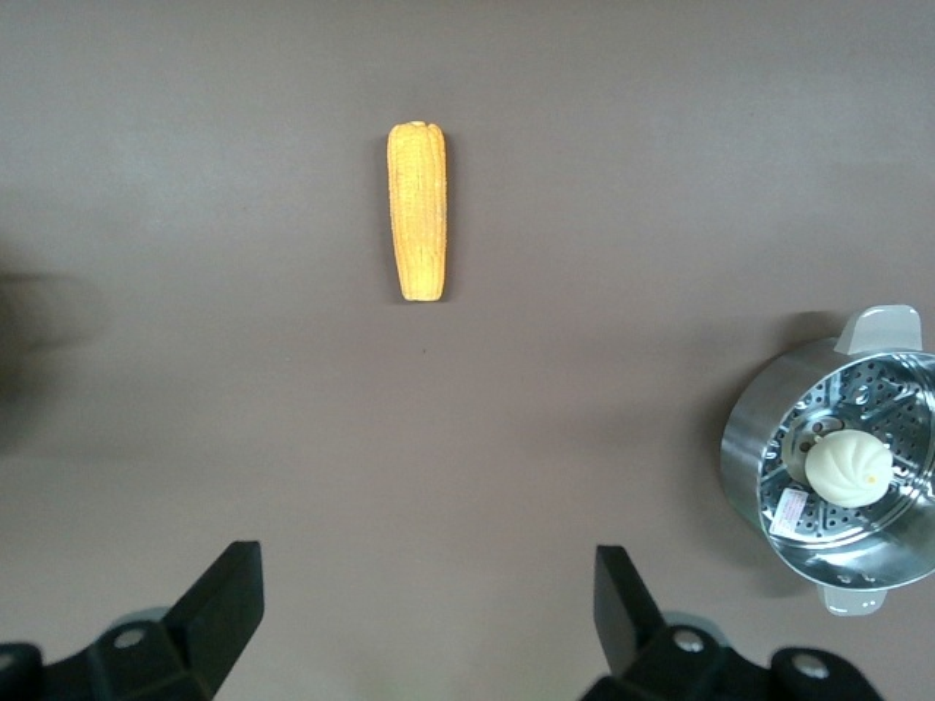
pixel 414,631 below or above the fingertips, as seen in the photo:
Below
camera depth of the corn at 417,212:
48.6 cm
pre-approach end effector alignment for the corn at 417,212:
Left: 3.2 cm / up: 14.2 cm
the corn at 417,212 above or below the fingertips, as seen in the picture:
Above
